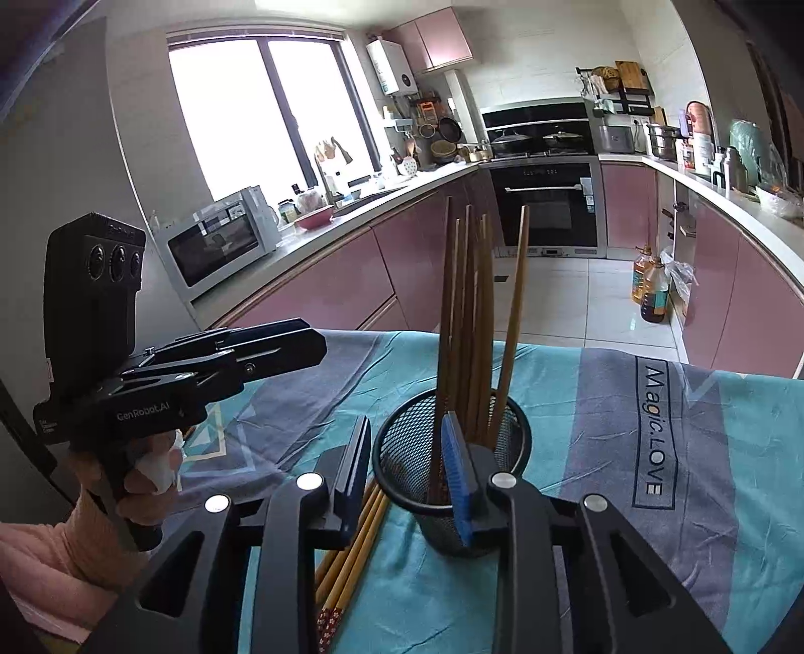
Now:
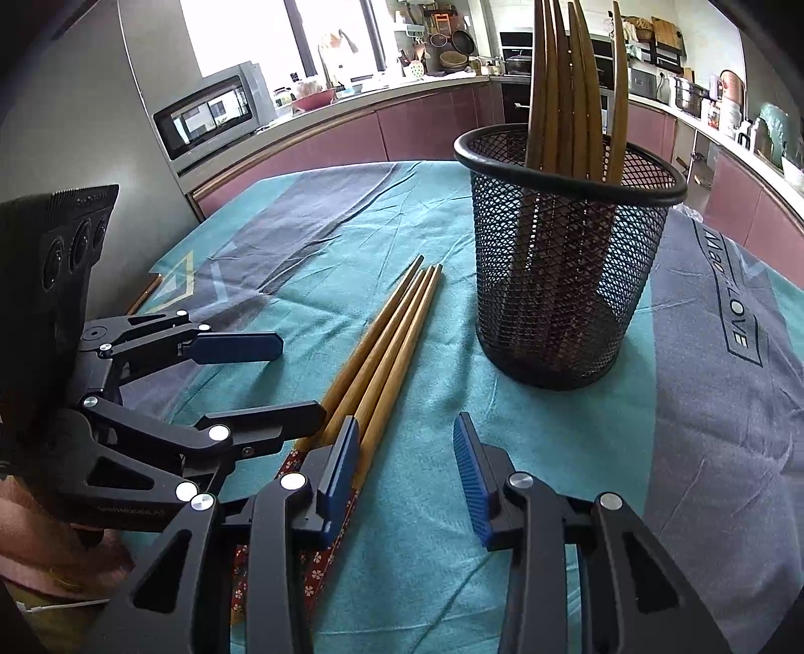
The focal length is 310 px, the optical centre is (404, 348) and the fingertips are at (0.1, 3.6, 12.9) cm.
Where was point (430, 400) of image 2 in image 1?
[385, 562]
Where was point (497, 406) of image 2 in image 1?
[423, 568]
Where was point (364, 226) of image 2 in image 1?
[351, 412]
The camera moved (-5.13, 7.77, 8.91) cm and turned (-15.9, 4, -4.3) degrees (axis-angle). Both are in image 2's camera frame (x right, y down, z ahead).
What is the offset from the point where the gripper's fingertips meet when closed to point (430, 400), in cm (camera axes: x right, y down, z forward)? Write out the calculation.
Same point in image 1: (385, 562)
Lens distortion: too large to triangulate
Depth ≈ 14.0 cm
Right of the camera = (x − centre x) × depth / focal length = (430 − 404) × 14.0 / 310 = 1.2 cm
Down from the camera = (y − centre y) × depth / focal length = (400 − 348) × 14.0 / 310 = 2.3 cm
From the fingertips = (right, down, depth) − fingertips = (1.2, 2.3, 14.0) − (0.1, 3.6, 12.9) = (1.1, -1.3, 1.1) cm
Is that point where the fingertips would close? maybe
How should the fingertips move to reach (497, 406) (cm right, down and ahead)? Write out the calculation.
Same point in image 1: (423, 568)
Lens distortion: significant, but it mostly cancels in the depth
With the camera's turn undone = (423, 568) rotated by (15.9, -4, 4.3) degrees = (389, 457)
Shift in x = 389 − 497 = -108 px
Pixels from centre = 389 − 404 = -15 px
Depth = (focal length × move right − pixels from centre × move ahead) / shift = (310 × (-5.13) − (-15) × 8.91) / (-108) = (-1590.3 − (-133.65)) / (-108) = -1456.65 / (-108) = 13.5 cm
Right of the camera ≈ 4.2 cm
Down from the camera ≈ 2.6 cm
From the fingertips = (right, down, depth) − fingertips = (4.2, 2.6, 13.5) − (0.1, 3.6, 12.9) = (4.1, -1.0, 0.6) cm
Is that point where the fingertips would close? maybe
